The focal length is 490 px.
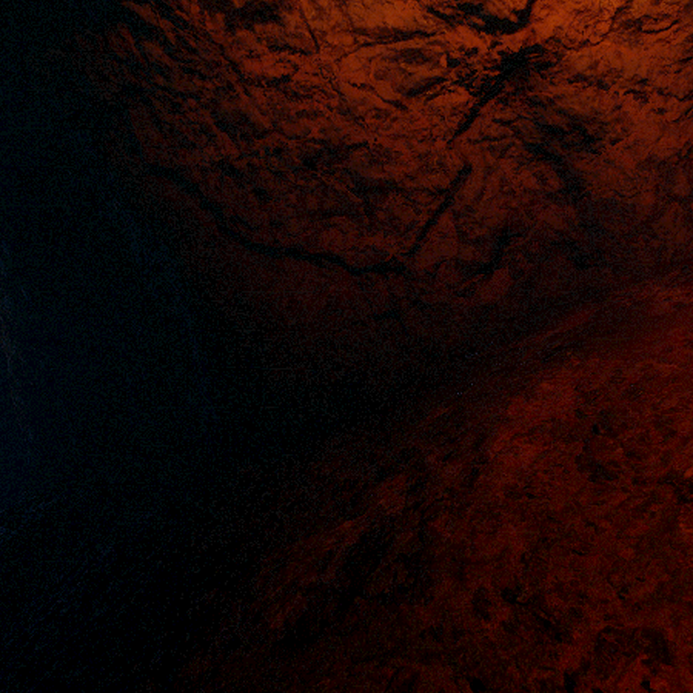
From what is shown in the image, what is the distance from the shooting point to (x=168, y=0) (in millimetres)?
3584

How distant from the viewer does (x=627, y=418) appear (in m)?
2.06

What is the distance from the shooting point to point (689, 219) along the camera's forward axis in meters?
3.23

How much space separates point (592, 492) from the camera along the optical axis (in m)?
1.83

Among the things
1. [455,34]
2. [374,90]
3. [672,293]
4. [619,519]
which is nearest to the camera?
[619,519]

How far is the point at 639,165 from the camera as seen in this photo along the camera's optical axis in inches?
132

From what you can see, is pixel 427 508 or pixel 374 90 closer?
pixel 427 508

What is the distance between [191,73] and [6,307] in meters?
3.53

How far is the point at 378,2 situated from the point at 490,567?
3.71 metres

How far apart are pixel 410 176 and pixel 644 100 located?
1.71 metres

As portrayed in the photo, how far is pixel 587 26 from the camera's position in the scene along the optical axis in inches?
125

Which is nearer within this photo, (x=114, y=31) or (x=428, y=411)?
(x=428, y=411)

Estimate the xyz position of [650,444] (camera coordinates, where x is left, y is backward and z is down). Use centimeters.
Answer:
(-122, -185, 39)

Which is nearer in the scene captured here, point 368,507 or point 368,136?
point 368,507

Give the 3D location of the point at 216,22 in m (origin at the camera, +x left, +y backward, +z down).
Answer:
(0.90, -3.69, -2.31)

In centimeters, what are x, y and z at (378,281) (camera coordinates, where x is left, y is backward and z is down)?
(-28, -404, -53)

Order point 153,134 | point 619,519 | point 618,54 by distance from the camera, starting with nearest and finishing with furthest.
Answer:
point 619,519 < point 618,54 < point 153,134

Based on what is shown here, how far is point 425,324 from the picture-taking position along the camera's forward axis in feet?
12.7

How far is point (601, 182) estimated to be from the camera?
3.55 m

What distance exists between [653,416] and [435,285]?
7.14ft

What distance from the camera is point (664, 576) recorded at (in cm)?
136

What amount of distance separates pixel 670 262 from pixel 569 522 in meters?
2.45

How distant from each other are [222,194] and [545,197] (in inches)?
105
